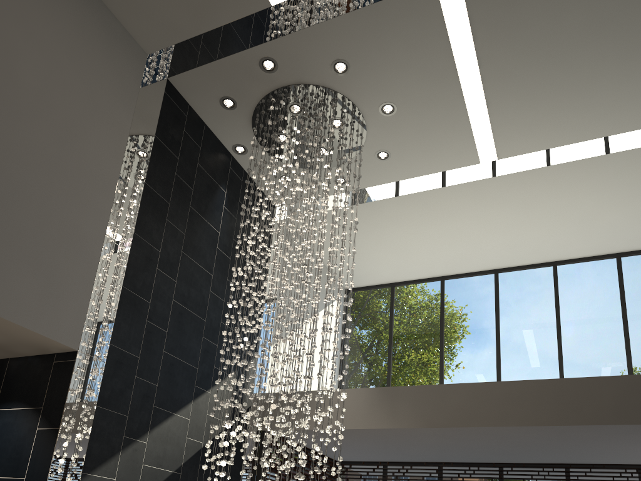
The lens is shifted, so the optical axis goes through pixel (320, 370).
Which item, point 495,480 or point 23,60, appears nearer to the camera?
point 23,60

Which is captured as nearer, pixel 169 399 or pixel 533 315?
pixel 169 399

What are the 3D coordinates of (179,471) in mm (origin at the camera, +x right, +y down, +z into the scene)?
(-1411, 1014, 5419)

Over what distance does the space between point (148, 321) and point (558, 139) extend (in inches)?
190

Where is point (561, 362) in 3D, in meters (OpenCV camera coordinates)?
(3.50, -0.12, 7.84)

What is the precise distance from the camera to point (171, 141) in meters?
5.61

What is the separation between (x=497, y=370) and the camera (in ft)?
26.9

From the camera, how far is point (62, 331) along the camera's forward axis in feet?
14.0

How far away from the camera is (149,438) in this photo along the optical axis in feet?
16.6

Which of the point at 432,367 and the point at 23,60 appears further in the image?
the point at 432,367

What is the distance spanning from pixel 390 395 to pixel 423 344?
2802 millimetres

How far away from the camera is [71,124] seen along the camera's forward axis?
4460mm

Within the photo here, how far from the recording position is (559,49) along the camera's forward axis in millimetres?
4937

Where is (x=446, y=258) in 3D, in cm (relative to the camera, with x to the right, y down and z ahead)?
(200, -176, 856)

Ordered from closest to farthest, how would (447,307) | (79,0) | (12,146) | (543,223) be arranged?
(12,146)
(79,0)
(543,223)
(447,307)

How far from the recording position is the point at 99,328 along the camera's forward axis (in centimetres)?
459

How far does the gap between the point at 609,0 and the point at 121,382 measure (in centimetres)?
525

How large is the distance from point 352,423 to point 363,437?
48 centimetres

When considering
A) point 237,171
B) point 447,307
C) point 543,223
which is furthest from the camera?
point 447,307

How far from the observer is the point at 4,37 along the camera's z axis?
396cm

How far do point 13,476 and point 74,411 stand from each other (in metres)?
0.68

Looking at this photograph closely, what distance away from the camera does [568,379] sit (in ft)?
18.2

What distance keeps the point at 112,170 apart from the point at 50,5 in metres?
1.28
